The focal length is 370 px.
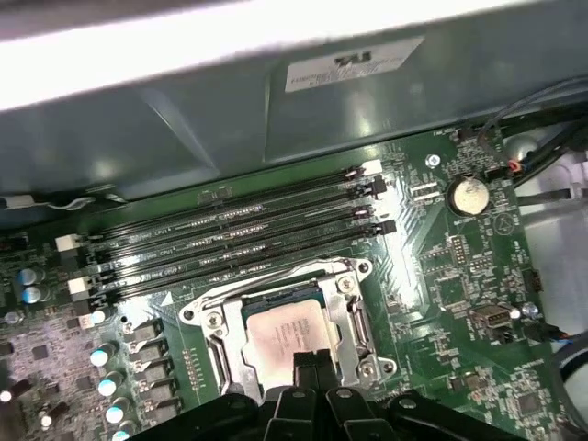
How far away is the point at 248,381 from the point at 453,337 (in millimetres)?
114

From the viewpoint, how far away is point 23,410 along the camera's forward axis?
178 mm

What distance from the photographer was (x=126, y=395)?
0.600ft

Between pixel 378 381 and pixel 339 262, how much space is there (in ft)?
0.224

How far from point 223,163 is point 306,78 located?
0.262ft

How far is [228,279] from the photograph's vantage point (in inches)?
7.38

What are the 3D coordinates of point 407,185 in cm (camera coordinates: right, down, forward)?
(6.3, -2.1, 19.8)

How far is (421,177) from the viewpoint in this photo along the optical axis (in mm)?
199

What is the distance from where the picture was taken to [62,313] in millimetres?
180

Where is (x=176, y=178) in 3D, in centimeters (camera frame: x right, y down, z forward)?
(-5.3, -2.1, 16.9)

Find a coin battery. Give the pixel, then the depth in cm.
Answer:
(470, 194), 19.5 cm

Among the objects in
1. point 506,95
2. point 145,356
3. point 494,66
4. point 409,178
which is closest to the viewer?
point 494,66

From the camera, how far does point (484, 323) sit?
0.196 meters

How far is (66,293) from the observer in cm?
18.0

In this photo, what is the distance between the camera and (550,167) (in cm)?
22.6

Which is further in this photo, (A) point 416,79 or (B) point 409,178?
(B) point 409,178

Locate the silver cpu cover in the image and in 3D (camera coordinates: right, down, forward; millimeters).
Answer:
(348,310), at (29, 45, 188)

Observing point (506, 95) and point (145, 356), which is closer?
point (506, 95)

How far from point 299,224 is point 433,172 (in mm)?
80
